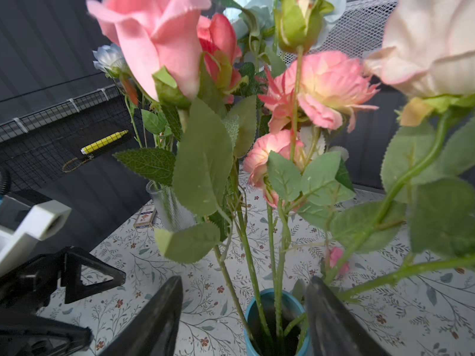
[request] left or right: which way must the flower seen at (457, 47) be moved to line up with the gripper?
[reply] Left.
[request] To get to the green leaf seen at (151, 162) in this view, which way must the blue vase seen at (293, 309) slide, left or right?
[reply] Left.
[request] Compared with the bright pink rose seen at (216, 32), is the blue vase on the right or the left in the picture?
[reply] Right.
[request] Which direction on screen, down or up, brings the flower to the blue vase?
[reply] Down.
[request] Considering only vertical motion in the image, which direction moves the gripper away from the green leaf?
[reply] Down.
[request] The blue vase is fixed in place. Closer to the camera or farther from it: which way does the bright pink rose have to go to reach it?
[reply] Farther.
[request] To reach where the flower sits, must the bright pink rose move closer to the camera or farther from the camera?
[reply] Closer.
